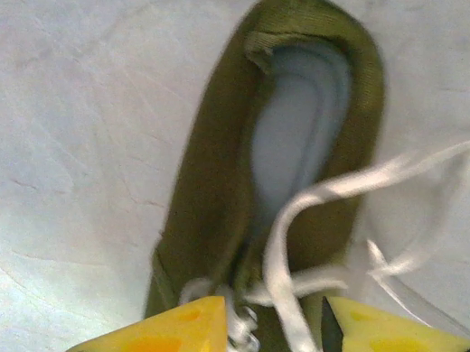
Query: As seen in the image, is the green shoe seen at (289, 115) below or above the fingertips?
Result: Above
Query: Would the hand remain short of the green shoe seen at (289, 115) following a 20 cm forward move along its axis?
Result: No
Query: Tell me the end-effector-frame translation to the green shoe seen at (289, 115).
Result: 0.8 cm to the right, 2.8 cm up, 9.1 cm forward
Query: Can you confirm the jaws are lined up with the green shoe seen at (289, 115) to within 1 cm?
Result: No
